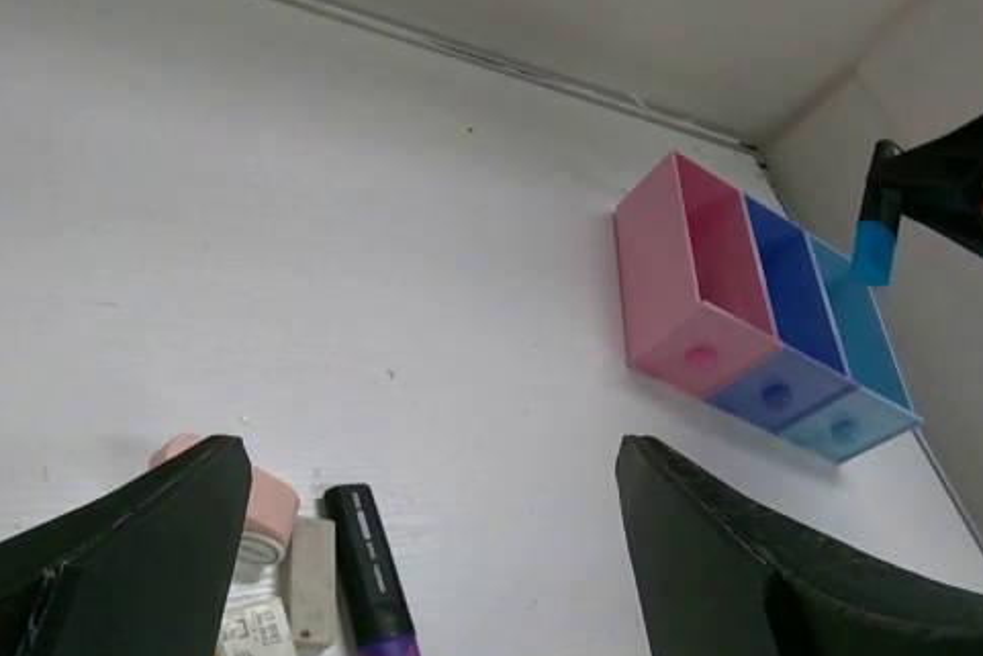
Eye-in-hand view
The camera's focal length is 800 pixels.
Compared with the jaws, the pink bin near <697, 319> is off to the right.
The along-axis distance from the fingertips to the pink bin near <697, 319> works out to 26.4 centimeters.
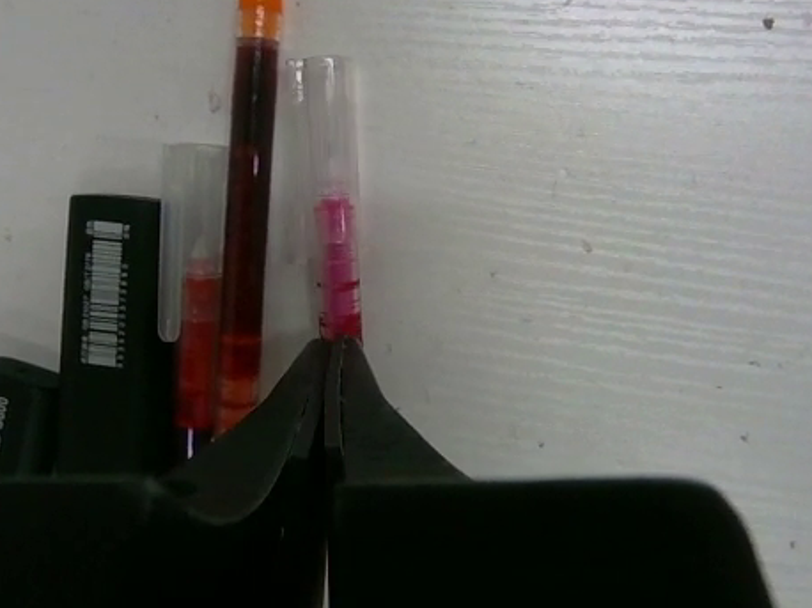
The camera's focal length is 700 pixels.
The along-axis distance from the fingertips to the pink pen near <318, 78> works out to 4.8 centimeters.
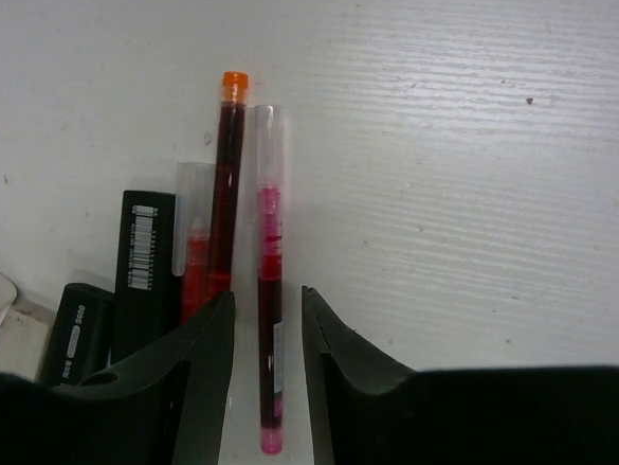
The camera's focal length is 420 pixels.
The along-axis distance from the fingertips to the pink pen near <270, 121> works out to 5.6 centimeters.
